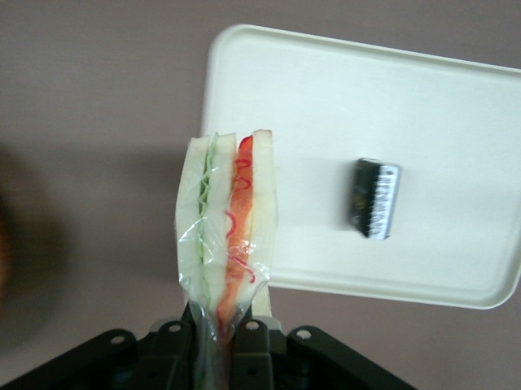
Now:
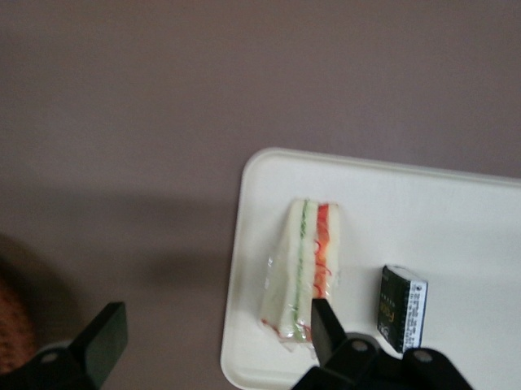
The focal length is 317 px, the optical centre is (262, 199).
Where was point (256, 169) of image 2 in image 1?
[225, 48]
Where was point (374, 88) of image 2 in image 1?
out of view
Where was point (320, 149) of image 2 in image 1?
[296, 28]
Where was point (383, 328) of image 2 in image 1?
[353, 219]
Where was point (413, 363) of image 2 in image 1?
on the gripper
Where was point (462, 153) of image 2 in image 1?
[452, 35]
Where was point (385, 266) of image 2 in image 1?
[359, 159]
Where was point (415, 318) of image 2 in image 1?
[383, 202]
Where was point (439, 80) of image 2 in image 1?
out of view
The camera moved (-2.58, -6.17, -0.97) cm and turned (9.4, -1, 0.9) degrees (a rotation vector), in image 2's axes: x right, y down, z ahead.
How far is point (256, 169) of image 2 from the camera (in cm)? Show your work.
Match in image 1: (225, 48)
Lens distortion: small
Corrected for the turn = (225, 48) rotated by (-9.4, 1, -0.9) degrees = (231, 108)
Shift in y = 108 - 169 = -61 px
Pixels from centre = 108 - 199 = -91 px
Depth = (focal length * move down - pixels from centre * move ahead) / shift = (317 * (-6.17) - (-91) * (-0.97)) / (-61) = (-1955.89 - 88.27) / (-61) = -2044.16 / (-61) = 33.5 cm
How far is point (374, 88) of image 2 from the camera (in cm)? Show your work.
Match in image 1: out of view, so can't triangulate
Depth by eye ≈ 33.1 cm
